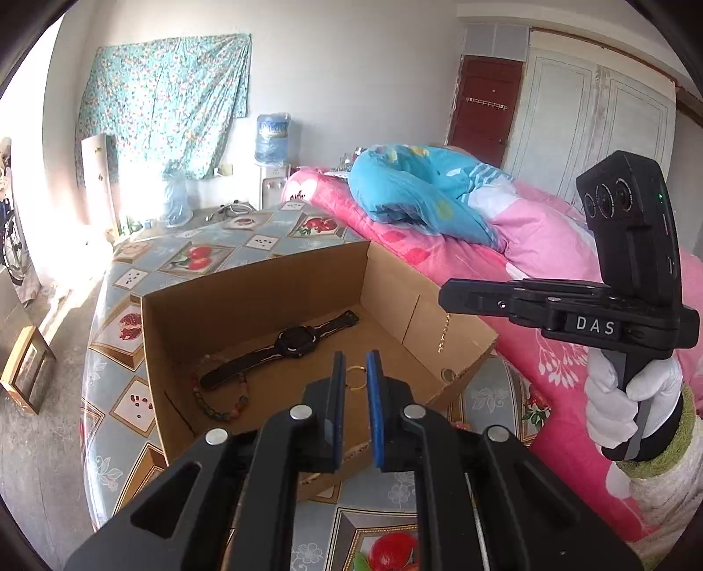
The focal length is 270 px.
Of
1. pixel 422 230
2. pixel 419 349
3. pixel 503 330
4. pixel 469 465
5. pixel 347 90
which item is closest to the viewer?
pixel 469 465

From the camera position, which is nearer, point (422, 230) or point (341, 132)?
point (422, 230)

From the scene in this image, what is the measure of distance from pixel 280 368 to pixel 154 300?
16.7 cm

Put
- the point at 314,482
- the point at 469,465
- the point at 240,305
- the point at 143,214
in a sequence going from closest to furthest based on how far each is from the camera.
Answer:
the point at 469,465
the point at 314,482
the point at 240,305
the point at 143,214

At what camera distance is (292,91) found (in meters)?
1.64

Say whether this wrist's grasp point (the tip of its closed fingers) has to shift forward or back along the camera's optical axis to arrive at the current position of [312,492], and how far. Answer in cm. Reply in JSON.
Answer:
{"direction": "forward", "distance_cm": 5.4}

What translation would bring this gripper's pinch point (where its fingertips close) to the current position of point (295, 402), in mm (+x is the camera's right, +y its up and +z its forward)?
(-62, -83, 147)

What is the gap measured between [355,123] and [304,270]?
2.31 meters

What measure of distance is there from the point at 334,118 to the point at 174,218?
4.986 feet

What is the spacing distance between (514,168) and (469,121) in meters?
0.78

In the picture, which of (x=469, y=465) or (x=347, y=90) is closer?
(x=469, y=465)

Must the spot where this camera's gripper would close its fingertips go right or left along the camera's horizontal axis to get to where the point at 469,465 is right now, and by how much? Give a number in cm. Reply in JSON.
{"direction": "right", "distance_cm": 3.5}

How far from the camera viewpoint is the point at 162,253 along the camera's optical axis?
47.1 centimetres

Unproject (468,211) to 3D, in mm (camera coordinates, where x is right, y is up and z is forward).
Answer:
(284, 205, 595)

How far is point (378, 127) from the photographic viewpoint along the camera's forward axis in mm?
2205

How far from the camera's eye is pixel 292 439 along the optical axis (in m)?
0.07

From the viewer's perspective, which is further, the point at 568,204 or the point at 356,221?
the point at 568,204

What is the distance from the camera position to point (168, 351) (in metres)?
0.26

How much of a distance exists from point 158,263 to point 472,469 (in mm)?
582

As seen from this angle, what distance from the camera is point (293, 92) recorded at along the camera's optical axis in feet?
5.39

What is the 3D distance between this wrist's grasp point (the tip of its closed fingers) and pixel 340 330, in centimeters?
24.7

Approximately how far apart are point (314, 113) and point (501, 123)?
188.8 centimetres

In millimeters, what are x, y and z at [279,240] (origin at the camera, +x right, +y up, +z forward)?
(-158, 120, 565)

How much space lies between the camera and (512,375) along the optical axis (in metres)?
0.32

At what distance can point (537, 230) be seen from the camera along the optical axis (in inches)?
19.95

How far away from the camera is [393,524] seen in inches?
7.23

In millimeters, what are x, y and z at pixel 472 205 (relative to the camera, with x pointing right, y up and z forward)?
(321, 241, 644)
